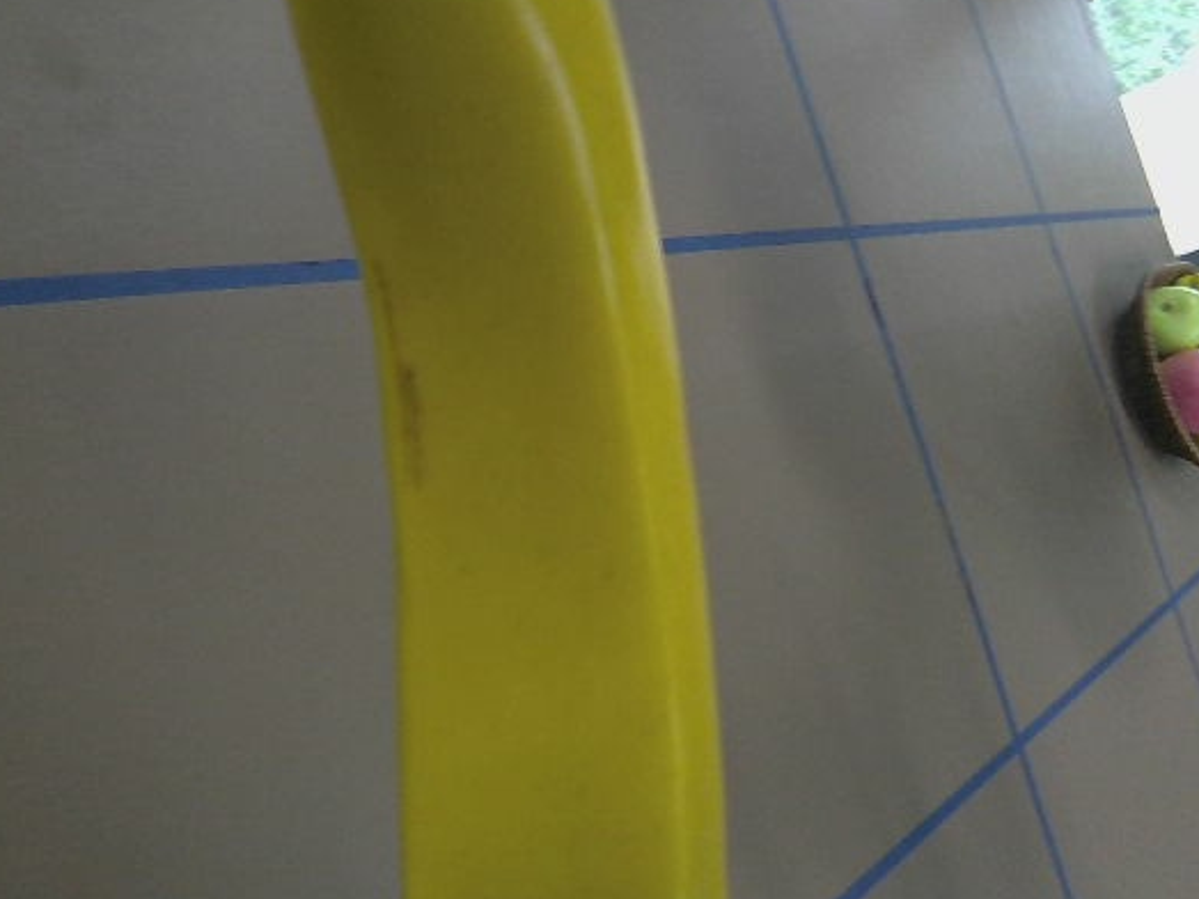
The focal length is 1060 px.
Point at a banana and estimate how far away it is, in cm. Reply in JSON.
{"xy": [562, 783], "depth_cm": 12.3}
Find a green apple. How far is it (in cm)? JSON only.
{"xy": [1179, 313], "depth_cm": 109.1}
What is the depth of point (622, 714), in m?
0.123
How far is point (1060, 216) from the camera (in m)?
1.076
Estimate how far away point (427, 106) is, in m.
0.115
